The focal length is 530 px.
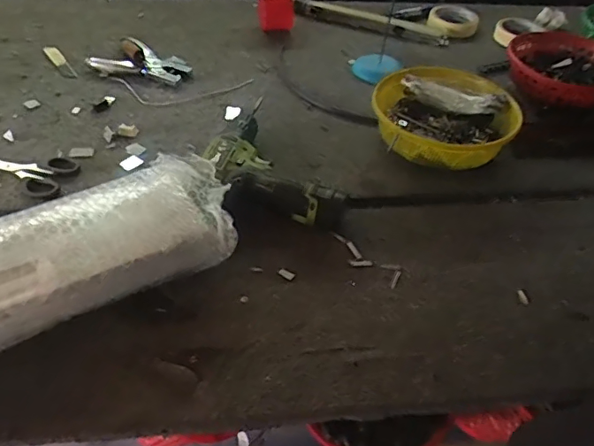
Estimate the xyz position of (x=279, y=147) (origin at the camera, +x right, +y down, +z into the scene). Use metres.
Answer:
(-0.023, -0.102, 0.708)

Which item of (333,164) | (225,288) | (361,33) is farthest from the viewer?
(361,33)

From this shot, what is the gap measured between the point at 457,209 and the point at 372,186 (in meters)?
0.109

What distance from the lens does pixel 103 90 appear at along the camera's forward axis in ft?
2.570

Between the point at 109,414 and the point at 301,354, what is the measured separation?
0.177 metres

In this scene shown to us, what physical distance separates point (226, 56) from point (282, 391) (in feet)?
1.944

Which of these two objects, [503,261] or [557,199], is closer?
[503,261]

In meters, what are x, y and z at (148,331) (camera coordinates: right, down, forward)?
(-0.144, 0.105, 0.511)

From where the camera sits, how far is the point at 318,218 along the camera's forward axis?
0.598 m

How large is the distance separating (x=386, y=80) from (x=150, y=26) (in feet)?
1.572

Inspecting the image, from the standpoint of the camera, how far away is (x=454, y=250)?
1.973 ft

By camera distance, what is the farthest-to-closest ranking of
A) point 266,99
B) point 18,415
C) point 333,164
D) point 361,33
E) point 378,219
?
point 361,33 > point 266,99 > point 333,164 > point 378,219 > point 18,415

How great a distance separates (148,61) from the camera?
2.687ft

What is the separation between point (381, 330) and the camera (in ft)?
1.717

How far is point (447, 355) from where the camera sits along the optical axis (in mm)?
503

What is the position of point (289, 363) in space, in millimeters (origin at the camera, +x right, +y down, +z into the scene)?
(-7, 131, 491)

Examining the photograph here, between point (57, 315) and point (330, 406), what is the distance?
0.257 meters

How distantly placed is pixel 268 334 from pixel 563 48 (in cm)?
72.2

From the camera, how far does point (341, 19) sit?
101.3 centimetres

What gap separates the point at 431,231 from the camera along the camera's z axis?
62.4 cm

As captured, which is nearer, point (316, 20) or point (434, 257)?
point (434, 257)

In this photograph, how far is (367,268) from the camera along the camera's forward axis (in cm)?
58.0

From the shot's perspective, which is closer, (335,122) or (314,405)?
(314,405)
